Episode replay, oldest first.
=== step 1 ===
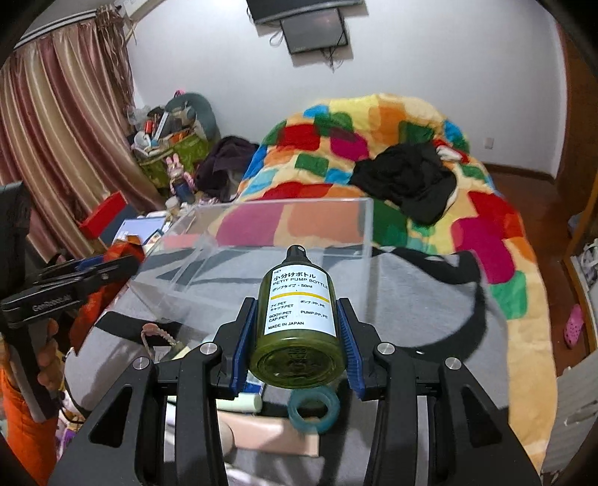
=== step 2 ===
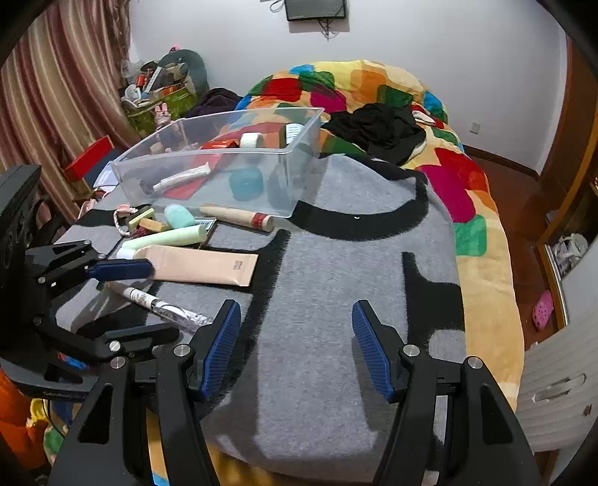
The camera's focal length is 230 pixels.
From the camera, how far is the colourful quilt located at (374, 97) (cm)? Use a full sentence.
From the lens, the colourful quilt located at (374, 97) is about 69 centimeters away.
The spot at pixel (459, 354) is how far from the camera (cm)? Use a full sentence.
From where the picture was taken, the spot at pixel (459, 354) is about 12 centimeters away.
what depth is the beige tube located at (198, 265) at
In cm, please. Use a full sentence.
The beige tube located at (198, 265) appears at a camera distance of 17 centimeters.
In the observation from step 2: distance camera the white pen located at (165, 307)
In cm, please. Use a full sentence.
The distance between the lens and the white pen located at (165, 307) is 15 centimeters.
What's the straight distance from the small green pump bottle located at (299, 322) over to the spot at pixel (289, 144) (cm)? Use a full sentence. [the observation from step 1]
The distance separating the small green pump bottle located at (299, 322) and the spot at pixel (289, 144) is roughly 77 centimeters.
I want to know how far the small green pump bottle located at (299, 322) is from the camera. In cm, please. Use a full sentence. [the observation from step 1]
From the lens, the small green pump bottle located at (299, 322) is about 8 centimeters away.
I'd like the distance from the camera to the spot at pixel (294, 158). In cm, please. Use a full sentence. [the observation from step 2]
The estimated depth of the spot at pixel (294, 158) from the camera is 19 centimeters.
